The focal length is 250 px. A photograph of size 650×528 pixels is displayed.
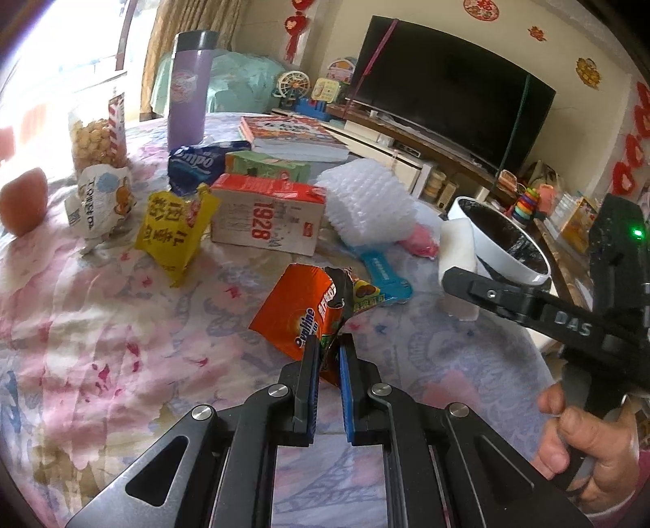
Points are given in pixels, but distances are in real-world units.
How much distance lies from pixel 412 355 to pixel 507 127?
1462 millimetres

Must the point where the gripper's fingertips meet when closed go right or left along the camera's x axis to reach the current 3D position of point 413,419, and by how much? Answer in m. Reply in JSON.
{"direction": "right", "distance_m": 0.026}

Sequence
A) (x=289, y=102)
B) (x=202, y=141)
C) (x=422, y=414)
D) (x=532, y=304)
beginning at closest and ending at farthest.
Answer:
(x=422, y=414), (x=532, y=304), (x=202, y=141), (x=289, y=102)

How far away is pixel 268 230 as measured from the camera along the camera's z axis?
0.18 meters

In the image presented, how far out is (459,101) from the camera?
3.227 ft

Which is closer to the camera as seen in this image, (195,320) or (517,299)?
(517,299)

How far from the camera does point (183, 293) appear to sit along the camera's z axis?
0.476 ft

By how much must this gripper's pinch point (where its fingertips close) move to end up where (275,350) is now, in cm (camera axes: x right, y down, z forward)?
(-3.0, 0.6, 0.8)

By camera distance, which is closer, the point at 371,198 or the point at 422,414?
the point at 422,414

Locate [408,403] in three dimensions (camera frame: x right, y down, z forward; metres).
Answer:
(0.026, 0.040, 0.071)

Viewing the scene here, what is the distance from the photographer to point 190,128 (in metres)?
0.27

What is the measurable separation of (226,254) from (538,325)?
0.20 m

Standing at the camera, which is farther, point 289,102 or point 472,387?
point 289,102

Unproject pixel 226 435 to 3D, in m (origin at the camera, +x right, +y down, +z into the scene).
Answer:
(-0.031, 0.048, 0.063)

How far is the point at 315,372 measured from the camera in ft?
0.30

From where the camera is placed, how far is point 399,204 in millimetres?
180

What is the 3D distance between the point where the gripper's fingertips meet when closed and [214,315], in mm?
71

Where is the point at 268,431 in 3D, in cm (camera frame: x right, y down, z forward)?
(-1.7, 4.4, 6.2)

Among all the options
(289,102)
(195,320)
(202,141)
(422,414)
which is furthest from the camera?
(289,102)

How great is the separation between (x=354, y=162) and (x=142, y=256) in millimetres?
183

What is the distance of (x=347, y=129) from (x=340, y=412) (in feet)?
5.05

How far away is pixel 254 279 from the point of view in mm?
168

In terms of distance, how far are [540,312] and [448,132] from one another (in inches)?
57.96

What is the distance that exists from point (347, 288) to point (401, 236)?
0.309ft

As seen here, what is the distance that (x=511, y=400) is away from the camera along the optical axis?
14.2 cm

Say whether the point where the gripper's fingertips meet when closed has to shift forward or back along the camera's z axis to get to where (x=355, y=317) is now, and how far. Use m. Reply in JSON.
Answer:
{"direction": "forward", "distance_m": 0.037}

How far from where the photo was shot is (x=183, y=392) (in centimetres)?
10.6
